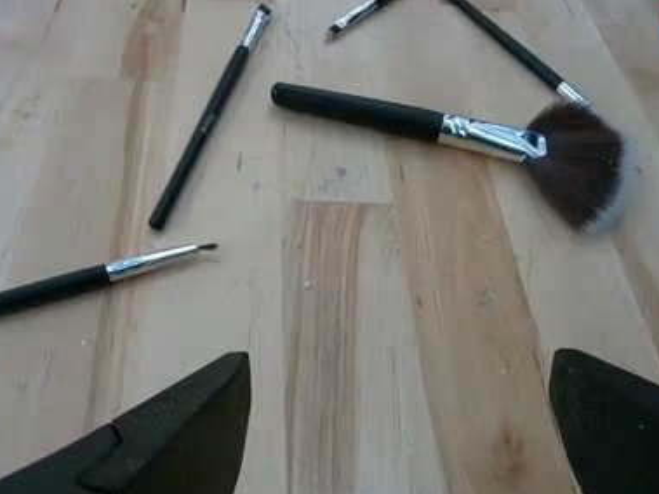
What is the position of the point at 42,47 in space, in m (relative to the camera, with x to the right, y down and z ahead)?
(-0.120, -0.083, 0.243)

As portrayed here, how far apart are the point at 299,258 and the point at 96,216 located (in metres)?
0.071

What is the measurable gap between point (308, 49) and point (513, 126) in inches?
3.91

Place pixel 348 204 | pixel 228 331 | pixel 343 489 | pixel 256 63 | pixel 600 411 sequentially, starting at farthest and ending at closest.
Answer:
pixel 256 63 > pixel 348 204 > pixel 228 331 > pixel 343 489 > pixel 600 411

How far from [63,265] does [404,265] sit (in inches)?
4.42

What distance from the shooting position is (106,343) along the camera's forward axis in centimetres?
16.8

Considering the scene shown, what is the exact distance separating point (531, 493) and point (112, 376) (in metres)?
0.124

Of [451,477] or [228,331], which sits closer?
[451,477]

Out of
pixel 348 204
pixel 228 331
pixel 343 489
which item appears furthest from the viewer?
pixel 348 204

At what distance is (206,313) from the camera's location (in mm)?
177

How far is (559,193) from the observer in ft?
0.713

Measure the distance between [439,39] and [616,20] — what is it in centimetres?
11.4

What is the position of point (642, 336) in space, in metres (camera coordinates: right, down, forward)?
(0.109, 0.031, 0.190)

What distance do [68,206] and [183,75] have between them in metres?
0.079

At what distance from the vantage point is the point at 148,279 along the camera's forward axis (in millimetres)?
183

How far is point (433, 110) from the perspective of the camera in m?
0.232

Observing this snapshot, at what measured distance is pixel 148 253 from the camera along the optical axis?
7.45 inches

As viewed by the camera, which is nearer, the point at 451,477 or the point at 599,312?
the point at 451,477

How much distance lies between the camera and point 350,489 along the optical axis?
0.150 meters

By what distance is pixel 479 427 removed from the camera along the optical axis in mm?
164

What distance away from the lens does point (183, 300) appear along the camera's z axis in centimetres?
18.0

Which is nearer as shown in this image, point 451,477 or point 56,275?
point 451,477

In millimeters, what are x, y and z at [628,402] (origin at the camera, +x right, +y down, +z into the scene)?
(43, 22, 78)
